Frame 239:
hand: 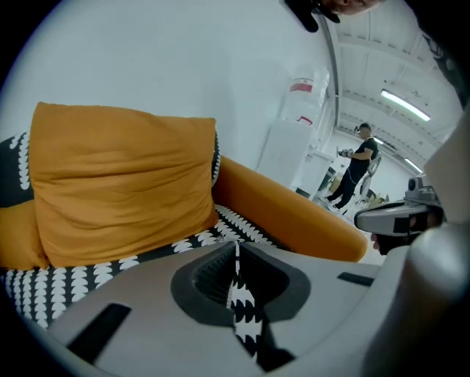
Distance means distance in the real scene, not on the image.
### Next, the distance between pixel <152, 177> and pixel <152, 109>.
roughly 12.1 in

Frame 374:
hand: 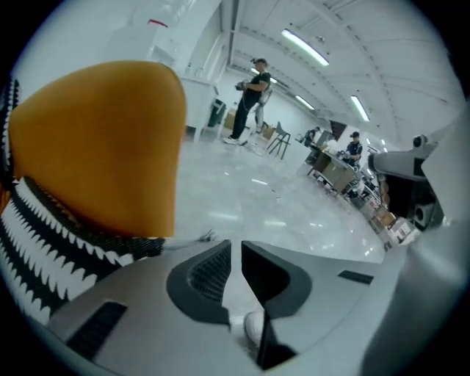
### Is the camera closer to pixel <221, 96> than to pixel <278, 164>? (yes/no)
no

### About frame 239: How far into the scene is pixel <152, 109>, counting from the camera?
roughly 12.5 in

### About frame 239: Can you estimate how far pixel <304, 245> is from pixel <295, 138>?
roughly 25.5 in

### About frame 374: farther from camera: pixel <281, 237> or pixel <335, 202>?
pixel <335, 202>

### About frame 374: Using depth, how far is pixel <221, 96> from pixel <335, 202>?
roughly 225.5 in

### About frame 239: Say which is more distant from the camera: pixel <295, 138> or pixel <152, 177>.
pixel <295, 138>

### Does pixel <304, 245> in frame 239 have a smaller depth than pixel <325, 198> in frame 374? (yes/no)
yes

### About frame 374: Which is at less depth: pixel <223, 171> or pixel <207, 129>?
pixel <223, 171>

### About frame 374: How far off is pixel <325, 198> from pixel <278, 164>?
roughly 44.0 in

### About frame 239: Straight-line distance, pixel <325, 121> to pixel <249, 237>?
roughly 173.8 in

